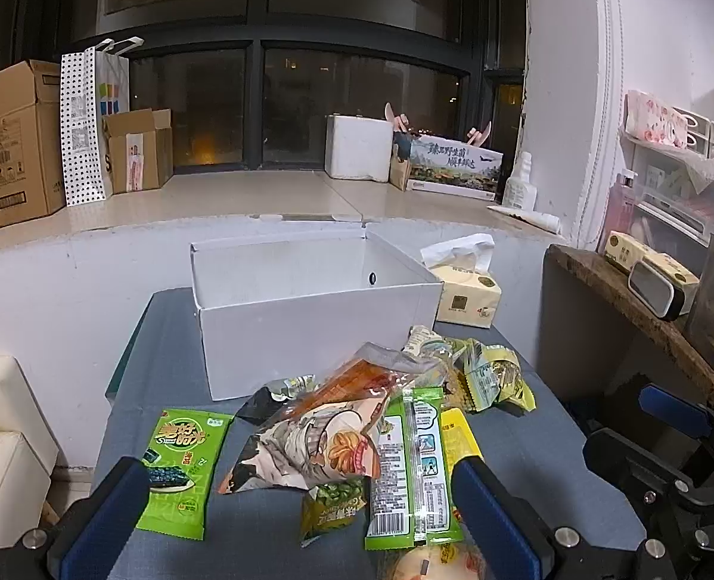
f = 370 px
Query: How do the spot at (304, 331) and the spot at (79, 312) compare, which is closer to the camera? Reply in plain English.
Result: Measured from the camera, the closer of the spot at (304, 331) and the spot at (79, 312) is the spot at (304, 331).
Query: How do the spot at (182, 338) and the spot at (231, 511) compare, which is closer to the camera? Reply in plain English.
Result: Measured from the camera, the closer of the spot at (182, 338) and the spot at (231, 511) is the spot at (231, 511).
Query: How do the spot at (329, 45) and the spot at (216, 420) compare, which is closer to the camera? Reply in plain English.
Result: Measured from the camera, the closer of the spot at (329, 45) and the spot at (216, 420) is the spot at (216, 420).
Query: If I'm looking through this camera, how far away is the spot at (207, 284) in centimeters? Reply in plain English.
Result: The camera sees the spot at (207, 284) at a depth of 51.1 cm.
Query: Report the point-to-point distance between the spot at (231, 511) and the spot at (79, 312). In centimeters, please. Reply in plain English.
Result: A string stretched from the spot at (231, 511) to the spot at (79, 312) would measure 53.6 cm.
